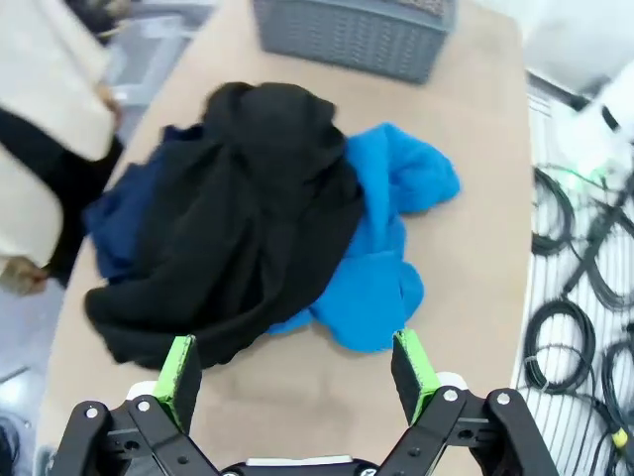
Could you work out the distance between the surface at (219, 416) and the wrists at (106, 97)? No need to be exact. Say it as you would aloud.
Sixty-five centimetres.

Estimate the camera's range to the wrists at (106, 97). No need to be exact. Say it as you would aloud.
Sixty-two centimetres.

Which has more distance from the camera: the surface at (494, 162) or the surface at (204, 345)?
The surface at (494, 162).

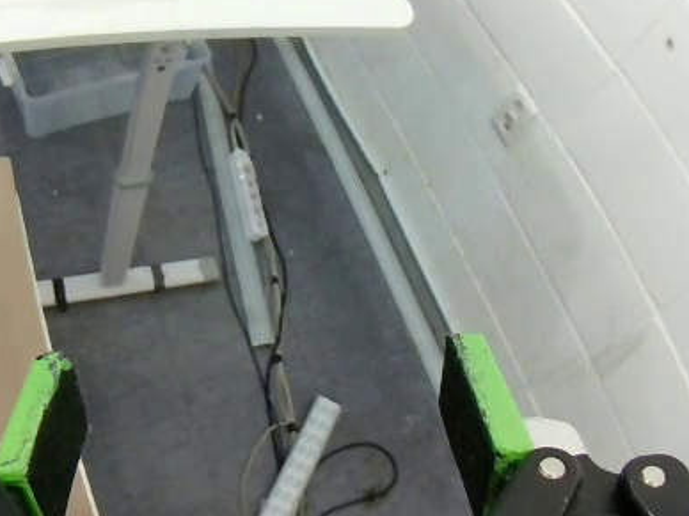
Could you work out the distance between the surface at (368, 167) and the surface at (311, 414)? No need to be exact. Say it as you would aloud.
Seventy-five centimetres.

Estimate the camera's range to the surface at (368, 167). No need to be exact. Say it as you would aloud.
One hundred eighty-four centimetres.

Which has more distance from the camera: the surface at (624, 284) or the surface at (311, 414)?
The surface at (311, 414).

